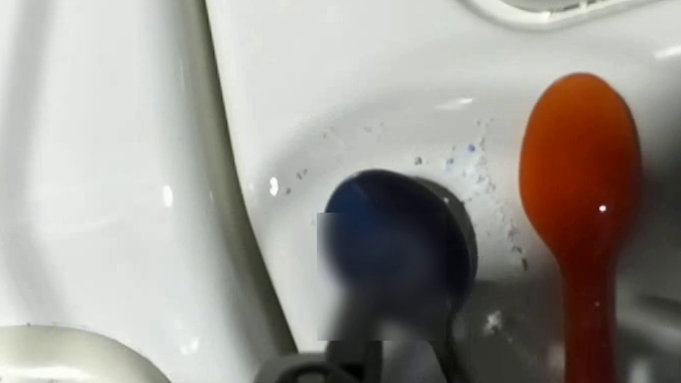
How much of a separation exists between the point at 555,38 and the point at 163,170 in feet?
0.39

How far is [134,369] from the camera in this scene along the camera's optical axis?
22.6 centimetres

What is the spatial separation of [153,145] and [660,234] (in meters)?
0.15

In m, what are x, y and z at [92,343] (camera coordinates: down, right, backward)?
(0.045, -0.071, -0.228)

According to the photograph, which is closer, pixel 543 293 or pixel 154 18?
pixel 543 293

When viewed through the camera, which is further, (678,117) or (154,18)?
(154,18)

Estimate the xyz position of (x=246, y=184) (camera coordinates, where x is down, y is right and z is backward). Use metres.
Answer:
(-0.002, -0.026, -0.220)

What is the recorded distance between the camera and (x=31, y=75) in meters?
0.24

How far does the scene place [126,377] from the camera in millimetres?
225

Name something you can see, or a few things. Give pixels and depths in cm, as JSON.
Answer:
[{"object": "dark bluish spoon", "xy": [400, 228], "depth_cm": 19.6}, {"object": "orange-red spoon", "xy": [584, 156], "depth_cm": 18.7}]

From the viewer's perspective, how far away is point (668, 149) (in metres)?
0.20

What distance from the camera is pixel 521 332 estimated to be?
21.4 cm

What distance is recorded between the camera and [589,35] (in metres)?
0.20

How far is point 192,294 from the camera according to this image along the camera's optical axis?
8.78 inches

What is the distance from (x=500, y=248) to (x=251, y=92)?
8.6cm

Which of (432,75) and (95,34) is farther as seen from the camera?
(95,34)

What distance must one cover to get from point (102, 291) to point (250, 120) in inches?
2.60

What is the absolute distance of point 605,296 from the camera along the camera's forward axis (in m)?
0.20
